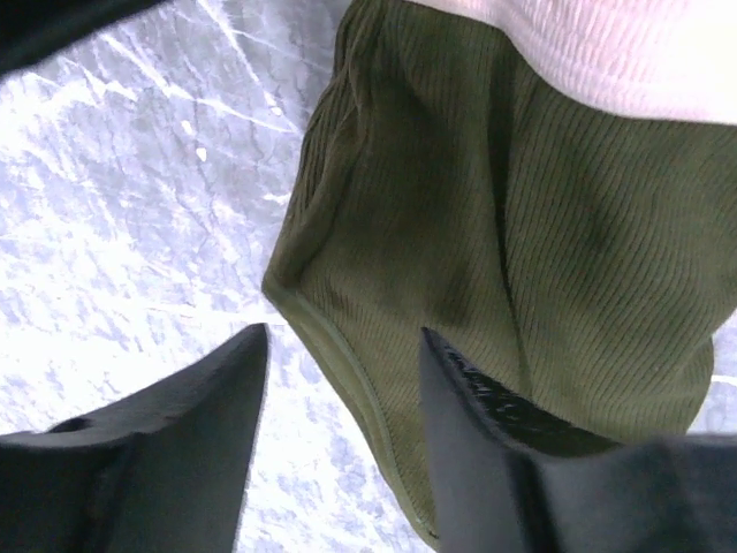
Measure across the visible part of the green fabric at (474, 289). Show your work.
Real span ≈ 14.3 cm
Edge pixels: (282, 229), (711, 365)
Span in pixels = √((711 − 282)² + (365 − 229)²) = 450 px
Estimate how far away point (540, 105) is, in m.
0.114
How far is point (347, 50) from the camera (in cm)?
14.5
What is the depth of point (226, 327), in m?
0.218
